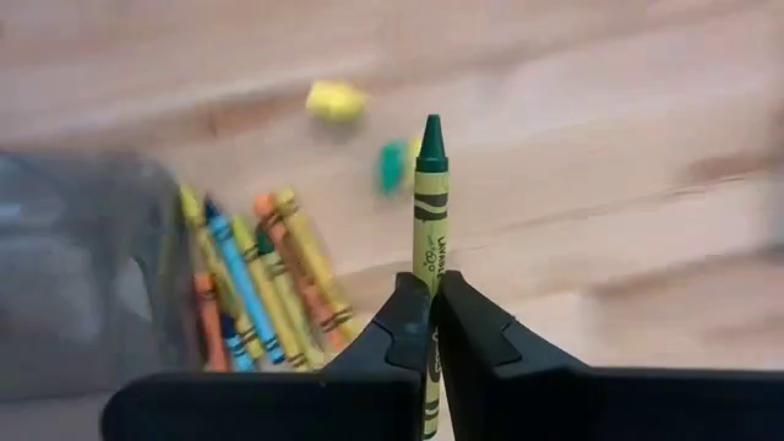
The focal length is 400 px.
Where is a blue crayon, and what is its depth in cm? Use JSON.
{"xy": [218, 224], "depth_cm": 19.4}
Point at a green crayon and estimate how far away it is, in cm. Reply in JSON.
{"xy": [431, 173], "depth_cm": 9.4}
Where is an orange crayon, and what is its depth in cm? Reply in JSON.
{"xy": [202, 281], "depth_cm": 20.0}
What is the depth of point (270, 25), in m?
0.178
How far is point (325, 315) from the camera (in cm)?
21.0
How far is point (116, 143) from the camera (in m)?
0.183
